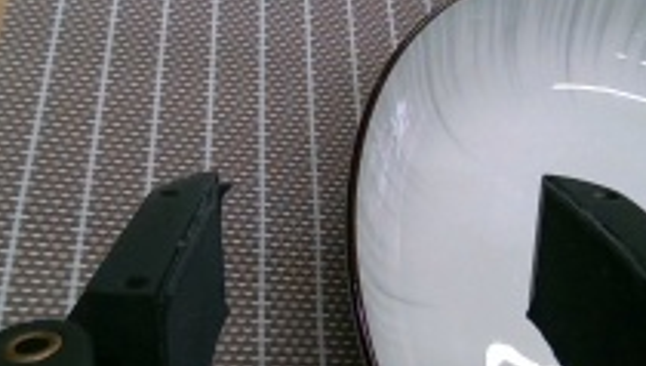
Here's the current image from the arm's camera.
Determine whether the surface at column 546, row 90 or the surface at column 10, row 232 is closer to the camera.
the surface at column 10, row 232
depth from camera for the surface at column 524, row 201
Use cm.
17.2 cm
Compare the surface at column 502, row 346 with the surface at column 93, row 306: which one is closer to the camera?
the surface at column 93, row 306
